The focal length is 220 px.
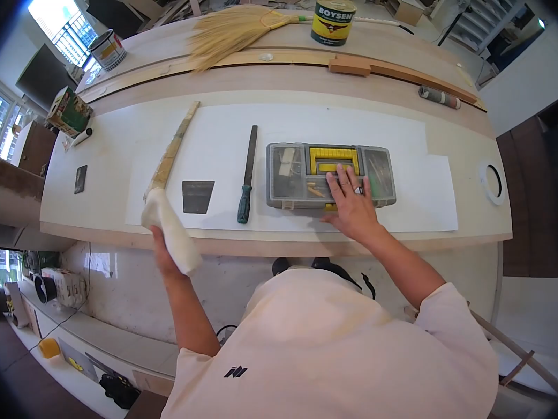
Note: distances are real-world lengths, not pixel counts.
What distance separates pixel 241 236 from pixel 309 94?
0.509 metres

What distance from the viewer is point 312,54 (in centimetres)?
67.8

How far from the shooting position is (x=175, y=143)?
616mm

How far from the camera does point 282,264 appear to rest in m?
1.335

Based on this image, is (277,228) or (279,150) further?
(277,228)

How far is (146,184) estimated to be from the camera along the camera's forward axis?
0.587m

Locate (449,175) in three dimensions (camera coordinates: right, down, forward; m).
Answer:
(0.640, -0.132, 0.616)

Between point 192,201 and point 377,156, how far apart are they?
20.75 inches

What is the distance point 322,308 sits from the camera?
0.296m

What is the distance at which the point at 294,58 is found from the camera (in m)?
0.683

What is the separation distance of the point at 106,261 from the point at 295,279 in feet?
5.823

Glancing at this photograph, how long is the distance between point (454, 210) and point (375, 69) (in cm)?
61.6

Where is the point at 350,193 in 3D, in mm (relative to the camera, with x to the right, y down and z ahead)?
(155, -35, 447)

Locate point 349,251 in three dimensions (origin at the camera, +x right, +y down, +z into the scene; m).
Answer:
(0.202, 0.120, 0.586)

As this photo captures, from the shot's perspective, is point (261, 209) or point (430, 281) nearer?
point (430, 281)

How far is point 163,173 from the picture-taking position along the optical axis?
1.958 feet

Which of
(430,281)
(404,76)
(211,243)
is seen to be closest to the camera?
(430,281)

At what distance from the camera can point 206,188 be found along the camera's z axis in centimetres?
60.3

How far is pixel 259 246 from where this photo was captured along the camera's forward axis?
596 millimetres

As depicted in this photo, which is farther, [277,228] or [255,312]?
[277,228]

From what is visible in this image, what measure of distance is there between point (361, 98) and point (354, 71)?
0.397ft

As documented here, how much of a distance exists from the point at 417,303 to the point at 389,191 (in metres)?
0.278

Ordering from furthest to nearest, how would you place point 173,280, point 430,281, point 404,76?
point 404,76 > point 173,280 > point 430,281
